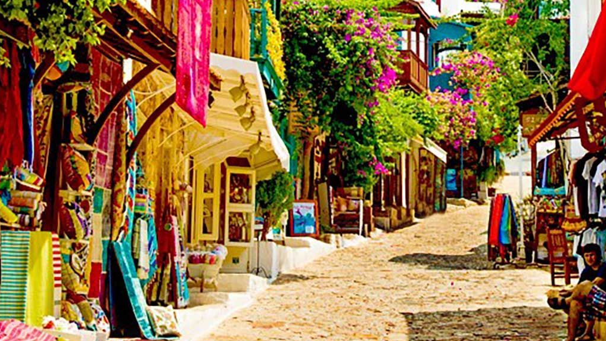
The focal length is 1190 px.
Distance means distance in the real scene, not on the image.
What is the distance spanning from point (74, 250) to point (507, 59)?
23657 millimetres

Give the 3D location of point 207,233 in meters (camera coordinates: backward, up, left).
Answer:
(-22.88, -1.19, 1.81)

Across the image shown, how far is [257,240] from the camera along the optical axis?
25314 millimetres

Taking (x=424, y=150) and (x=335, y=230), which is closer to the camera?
(x=335, y=230)

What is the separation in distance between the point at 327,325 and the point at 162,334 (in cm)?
379

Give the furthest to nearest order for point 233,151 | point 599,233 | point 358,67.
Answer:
1. point 358,67
2. point 233,151
3. point 599,233

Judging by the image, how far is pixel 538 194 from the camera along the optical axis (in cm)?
2999

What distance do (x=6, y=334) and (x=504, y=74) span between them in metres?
27.4

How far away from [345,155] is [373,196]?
965 cm

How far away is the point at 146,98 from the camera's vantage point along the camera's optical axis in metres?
15.8

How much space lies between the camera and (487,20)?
36199mm

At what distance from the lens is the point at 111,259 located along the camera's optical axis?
13989 millimetres

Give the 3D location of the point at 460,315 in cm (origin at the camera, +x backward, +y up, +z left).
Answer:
(-1872, -227, -247)

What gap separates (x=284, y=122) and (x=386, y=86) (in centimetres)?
278

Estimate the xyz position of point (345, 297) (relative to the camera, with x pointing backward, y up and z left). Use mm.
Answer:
(-21462, -2261, -771)

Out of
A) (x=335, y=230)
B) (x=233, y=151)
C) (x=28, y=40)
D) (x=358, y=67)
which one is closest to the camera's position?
(x=28, y=40)

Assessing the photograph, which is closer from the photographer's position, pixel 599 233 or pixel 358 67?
pixel 599 233

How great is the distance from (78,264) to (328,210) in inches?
926

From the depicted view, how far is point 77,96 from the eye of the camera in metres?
12.9

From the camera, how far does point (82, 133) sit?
42.6 feet

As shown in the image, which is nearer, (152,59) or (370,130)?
(152,59)

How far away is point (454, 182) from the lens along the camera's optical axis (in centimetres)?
5953

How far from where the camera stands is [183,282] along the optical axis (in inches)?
725
